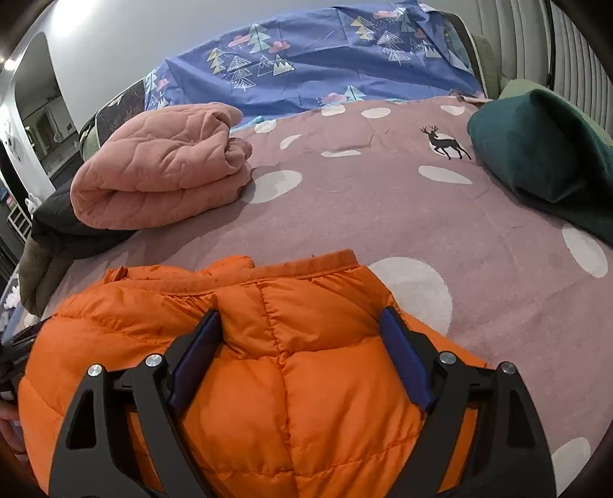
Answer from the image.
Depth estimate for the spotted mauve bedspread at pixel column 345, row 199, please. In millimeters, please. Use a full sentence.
From the lens, the spotted mauve bedspread at pixel column 345, row 199 is about 200 mm away.

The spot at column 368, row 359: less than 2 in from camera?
no

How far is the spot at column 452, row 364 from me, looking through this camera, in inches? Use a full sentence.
The spot at column 452, row 364 sits 2.5 in from the camera.

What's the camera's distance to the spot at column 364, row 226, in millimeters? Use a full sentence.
The spot at column 364, row 226 is at a depth of 172 mm.

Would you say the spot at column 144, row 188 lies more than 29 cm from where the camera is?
no

